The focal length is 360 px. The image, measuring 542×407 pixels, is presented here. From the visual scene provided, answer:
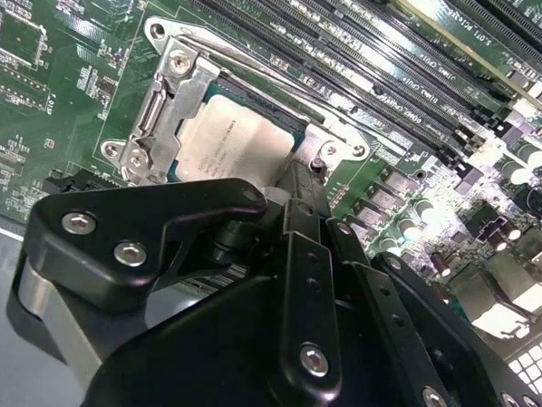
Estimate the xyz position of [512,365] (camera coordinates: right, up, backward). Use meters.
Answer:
(0.119, -0.080, -0.173)

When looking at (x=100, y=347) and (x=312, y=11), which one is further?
(x=312, y=11)

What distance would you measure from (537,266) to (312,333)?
15.9 cm

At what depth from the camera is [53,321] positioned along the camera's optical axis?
7.0 centimetres

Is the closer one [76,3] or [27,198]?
[76,3]

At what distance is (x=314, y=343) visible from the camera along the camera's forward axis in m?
0.066

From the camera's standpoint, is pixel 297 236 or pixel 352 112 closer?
pixel 297 236

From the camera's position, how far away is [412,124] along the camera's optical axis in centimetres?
15.1

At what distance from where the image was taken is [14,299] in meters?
0.076

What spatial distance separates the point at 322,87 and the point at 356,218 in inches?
2.65

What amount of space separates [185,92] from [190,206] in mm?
68

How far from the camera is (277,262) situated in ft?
0.304

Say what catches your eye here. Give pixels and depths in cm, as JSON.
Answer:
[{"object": "cpu", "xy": [233, 138], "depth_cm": 15.0}, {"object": "metal-framed socket", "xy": [164, 107], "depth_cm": 14.6}]

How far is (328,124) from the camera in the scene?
0.503 ft

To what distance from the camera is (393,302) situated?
9.0 cm

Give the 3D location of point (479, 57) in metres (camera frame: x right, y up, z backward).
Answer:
(0.081, 0.057, -0.137)

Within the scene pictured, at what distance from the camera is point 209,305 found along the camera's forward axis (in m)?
0.074

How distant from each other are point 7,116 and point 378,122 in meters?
0.161
